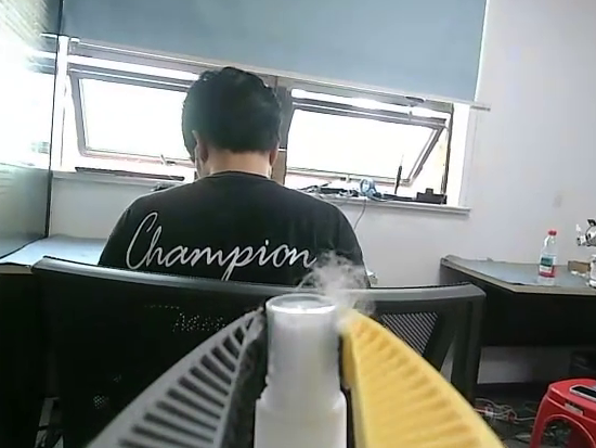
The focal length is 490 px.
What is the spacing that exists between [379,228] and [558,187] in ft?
2.997

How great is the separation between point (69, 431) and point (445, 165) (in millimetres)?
2086

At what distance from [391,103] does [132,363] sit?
1.882 metres

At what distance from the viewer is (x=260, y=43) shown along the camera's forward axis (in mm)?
1917

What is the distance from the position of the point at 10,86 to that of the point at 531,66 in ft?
6.873

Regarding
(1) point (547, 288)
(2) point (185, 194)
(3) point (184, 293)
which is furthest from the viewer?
(1) point (547, 288)

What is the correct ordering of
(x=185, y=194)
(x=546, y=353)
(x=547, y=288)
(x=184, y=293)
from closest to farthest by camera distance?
(x=184, y=293) < (x=185, y=194) < (x=547, y=288) < (x=546, y=353)

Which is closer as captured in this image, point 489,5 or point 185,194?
point 185,194

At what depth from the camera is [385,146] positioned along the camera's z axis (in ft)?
7.552

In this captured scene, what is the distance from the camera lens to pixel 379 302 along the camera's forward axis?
0.492m

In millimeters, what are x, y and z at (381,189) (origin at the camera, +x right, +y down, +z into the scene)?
(403, -167, 2327)

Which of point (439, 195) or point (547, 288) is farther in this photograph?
point (439, 195)

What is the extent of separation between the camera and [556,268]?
2.120 metres

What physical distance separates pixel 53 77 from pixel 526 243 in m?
2.186

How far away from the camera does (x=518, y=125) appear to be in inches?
89.34

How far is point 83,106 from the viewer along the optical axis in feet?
6.568

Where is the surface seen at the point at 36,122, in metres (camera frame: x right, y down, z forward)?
(-0.893, -0.348, 1.713)

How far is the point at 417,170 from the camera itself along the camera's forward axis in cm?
233.9

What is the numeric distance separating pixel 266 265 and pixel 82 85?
1568 mm

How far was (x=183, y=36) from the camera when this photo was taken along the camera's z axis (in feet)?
6.100

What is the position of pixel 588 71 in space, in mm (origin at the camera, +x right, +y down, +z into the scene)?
(1393, -732, 2284)

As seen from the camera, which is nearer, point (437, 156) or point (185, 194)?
point (185, 194)

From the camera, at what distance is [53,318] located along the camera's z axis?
1.758ft
